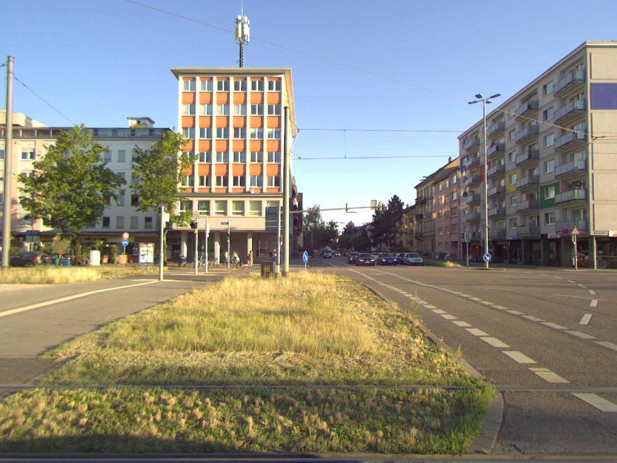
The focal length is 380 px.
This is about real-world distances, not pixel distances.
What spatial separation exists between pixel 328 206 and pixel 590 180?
25.0 m

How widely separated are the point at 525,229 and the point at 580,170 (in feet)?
30.1

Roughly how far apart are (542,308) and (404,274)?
10540mm

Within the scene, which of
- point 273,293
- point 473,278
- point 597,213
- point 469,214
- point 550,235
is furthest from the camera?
point 469,214

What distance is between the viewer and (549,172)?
42242 millimetres

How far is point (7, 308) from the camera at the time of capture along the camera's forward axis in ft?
26.8

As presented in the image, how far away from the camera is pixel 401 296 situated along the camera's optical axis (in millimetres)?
10510

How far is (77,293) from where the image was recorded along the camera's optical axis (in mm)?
10579

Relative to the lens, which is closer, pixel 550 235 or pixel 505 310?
pixel 505 310

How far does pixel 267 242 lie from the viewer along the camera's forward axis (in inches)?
2041

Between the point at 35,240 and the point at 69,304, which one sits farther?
the point at 35,240

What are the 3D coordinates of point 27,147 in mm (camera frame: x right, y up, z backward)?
(-38952, 11105, -51997)

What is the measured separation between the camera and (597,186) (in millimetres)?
36740

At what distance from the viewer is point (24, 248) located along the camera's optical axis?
168 ft

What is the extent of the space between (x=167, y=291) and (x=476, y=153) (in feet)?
193

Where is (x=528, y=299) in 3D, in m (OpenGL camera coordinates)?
(5.82, -1.73, -10.14)

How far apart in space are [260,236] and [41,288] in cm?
4036

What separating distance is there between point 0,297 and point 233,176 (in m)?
39.6

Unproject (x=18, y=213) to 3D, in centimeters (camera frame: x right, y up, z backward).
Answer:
(-3996, 237, -5162)

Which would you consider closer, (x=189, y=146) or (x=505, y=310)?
(x=505, y=310)

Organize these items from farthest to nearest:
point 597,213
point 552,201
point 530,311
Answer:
1. point 552,201
2. point 597,213
3. point 530,311

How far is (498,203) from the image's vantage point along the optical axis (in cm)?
5180

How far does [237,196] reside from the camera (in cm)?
4506
